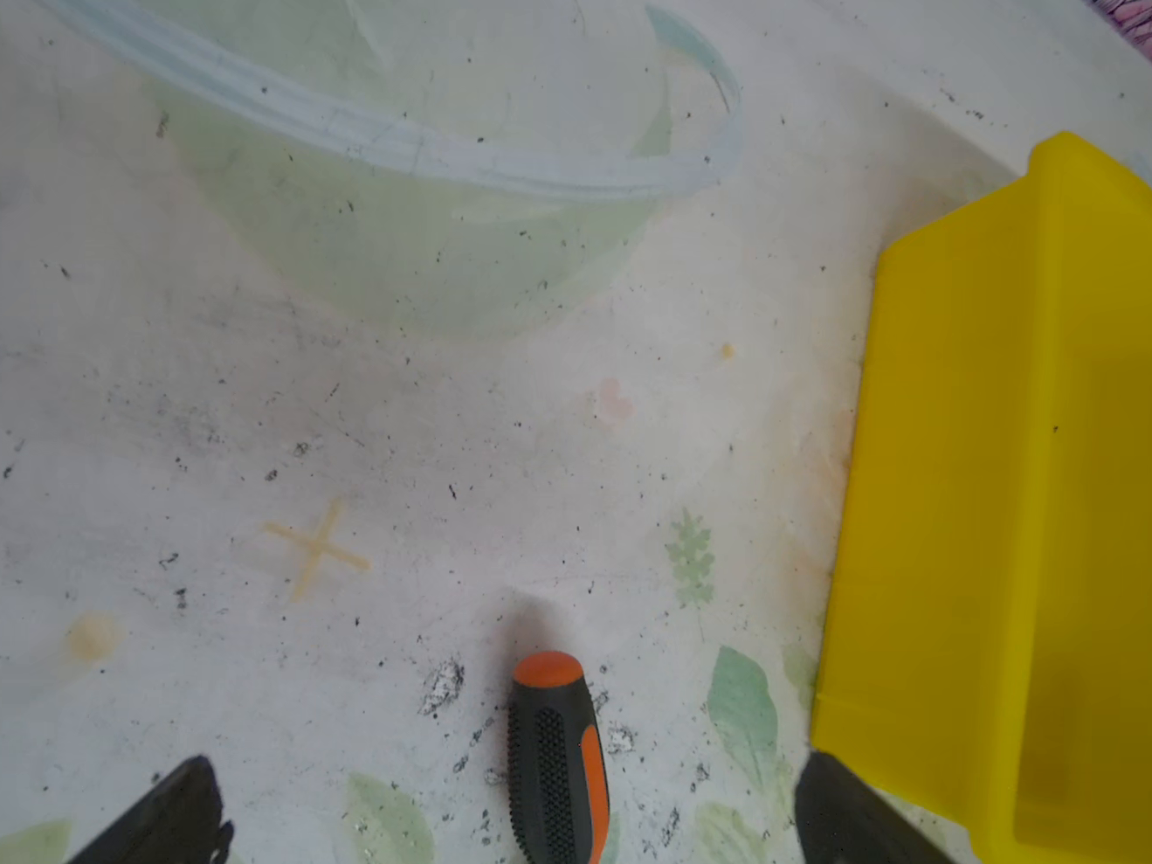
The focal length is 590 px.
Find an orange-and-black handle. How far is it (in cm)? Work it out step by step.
Location: (559, 788)
Endpoints: (513, 831), (608, 822)
Apparent size = √((608 - 513)² + (831 - 822)²) = 95 px
Real size ≈ 2.9 cm
Distance from the camera = focal length · real size / apparent size = 590 · 2.9 / 95 = 18.0 cm
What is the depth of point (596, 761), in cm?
18.1
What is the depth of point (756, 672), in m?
0.235
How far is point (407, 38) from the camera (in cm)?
21.5
